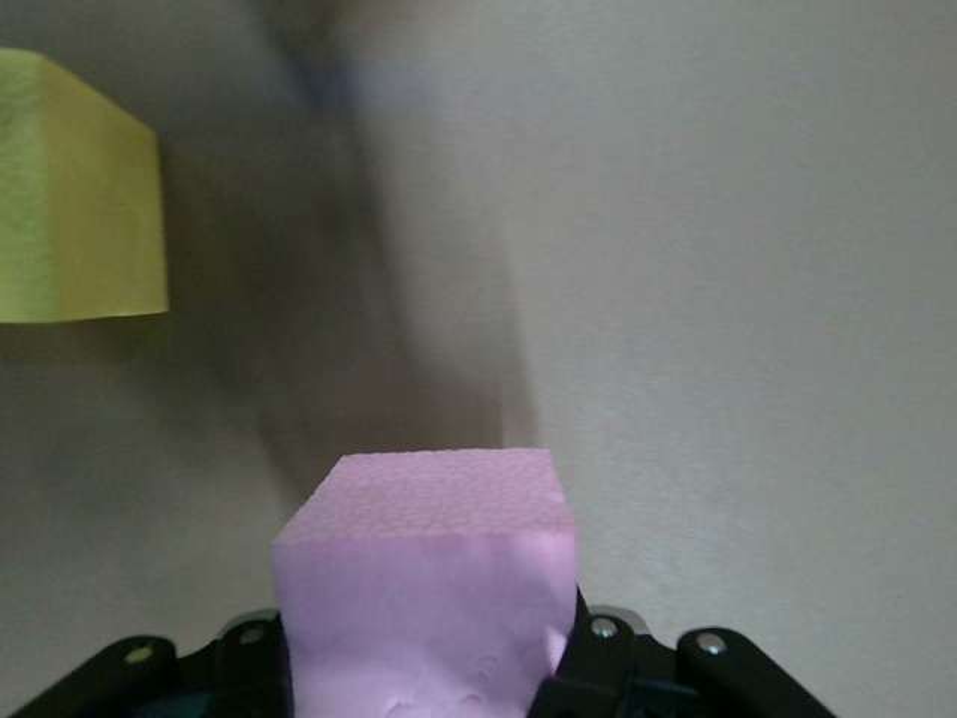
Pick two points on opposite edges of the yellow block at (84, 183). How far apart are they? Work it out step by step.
Real span ≈ 5.9 cm
Opposite edges: (84, 83), (84, 319)
Span in the image = 319 - 83 = 236 px
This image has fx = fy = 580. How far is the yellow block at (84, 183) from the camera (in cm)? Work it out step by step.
Distance from the camera = focal length * real span / span in the image = 580 * 5.9 / 236 = 14.5 cm
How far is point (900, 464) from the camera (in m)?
0.202
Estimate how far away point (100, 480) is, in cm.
19.2
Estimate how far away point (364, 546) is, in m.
0.112
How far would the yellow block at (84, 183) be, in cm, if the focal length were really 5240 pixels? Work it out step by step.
Distance from the camera = focal length * real span / span in the image = 5240 * 5.9 / 236 = 131.0 cm
